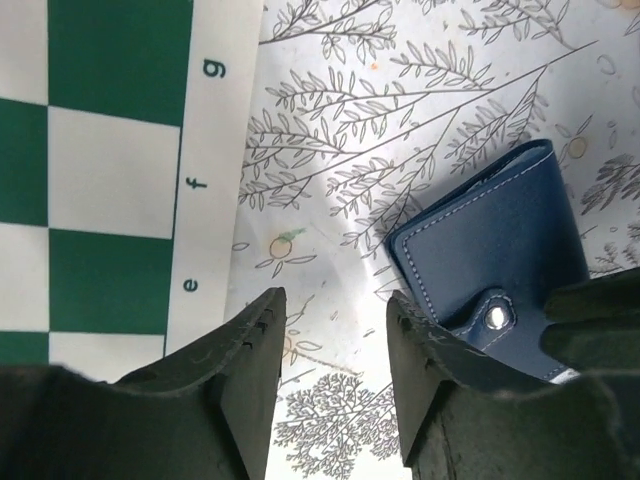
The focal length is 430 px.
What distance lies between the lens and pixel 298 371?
177 mm

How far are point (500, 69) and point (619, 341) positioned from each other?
0.106 meters

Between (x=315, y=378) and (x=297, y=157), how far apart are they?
3.63 inches

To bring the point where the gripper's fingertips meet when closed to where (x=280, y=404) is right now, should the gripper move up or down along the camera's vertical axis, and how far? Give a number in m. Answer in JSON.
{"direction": "down", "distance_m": 0.049}

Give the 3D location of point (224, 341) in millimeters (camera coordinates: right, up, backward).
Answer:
(-21, -22, -96)

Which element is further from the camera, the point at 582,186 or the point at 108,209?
the point at 582,186

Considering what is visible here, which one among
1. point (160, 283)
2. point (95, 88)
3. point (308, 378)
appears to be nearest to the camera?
point (95, 88)

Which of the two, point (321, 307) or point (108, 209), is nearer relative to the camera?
point (108, 209)

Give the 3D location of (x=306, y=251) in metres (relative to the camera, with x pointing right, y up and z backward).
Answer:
(-0.005, -0.004, -0.162)

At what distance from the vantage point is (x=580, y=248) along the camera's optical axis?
0.580 ft

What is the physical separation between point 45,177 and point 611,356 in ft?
0.637

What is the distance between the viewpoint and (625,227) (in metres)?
0.196

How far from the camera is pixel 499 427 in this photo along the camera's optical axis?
0.156 ft

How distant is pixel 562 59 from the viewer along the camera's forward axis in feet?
0.535

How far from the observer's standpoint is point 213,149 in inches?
5.61

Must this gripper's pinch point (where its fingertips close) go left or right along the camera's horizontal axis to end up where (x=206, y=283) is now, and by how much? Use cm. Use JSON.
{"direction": "left", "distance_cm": 4.5}

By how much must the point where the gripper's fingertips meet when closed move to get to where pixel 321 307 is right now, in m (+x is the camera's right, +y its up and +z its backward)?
(-0.004, -0.006, -0.022)

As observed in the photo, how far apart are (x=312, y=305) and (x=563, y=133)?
125 mm

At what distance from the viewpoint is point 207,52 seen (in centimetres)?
13.4

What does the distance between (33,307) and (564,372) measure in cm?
21.7

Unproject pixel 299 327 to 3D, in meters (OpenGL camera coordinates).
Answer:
(-0.008, -0.035, -0.171)

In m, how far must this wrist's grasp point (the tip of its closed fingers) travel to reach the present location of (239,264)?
0.037

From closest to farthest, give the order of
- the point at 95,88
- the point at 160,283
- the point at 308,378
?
the point at 95,88 → the point at 160,283 → the point at 308,378

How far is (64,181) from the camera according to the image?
0.135 meters

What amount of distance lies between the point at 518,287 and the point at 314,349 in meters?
0.087

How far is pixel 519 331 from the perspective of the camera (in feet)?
0.575

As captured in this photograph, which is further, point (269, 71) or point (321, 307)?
point (321, 307)
